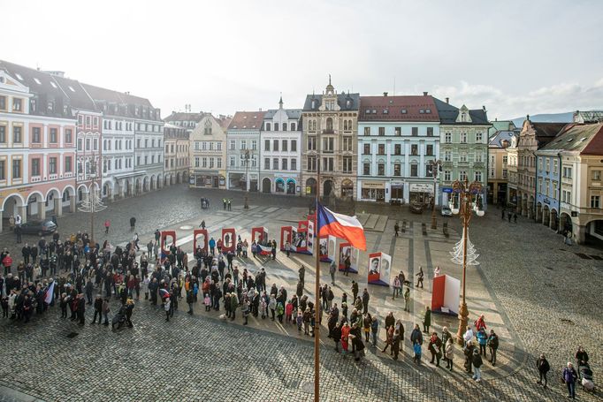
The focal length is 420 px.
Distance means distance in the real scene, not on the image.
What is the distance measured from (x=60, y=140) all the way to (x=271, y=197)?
28994 millimetres

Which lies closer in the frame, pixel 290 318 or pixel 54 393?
pixel 54 393

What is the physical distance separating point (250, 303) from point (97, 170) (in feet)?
132

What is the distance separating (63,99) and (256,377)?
140ft

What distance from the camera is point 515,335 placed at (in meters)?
18.8

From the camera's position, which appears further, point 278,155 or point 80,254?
point 278,155

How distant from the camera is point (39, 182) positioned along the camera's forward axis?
1624 inches

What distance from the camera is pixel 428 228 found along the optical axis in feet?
143

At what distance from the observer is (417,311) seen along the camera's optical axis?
2112 cm

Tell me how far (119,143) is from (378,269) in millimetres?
46003

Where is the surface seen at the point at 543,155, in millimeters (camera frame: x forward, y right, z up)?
(47594, 27180, 5068)

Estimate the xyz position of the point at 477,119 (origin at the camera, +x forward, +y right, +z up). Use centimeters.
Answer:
(5734, 2389, 1102)

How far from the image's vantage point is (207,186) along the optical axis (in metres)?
72.6

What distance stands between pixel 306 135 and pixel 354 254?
3978cm

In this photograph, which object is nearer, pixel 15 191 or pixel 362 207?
pixel 15 191

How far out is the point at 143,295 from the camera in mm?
22781

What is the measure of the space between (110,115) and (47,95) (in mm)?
13243

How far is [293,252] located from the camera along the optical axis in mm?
32000

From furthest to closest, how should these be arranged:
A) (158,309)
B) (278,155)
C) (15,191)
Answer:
(278,155) → (15,191) → (158,309)

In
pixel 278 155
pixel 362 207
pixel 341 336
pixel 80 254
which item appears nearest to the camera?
pixel 341 336

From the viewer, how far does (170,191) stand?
2697 inches

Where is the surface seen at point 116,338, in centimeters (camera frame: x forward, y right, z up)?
(1761, -770, -574)

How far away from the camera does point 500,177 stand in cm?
6988
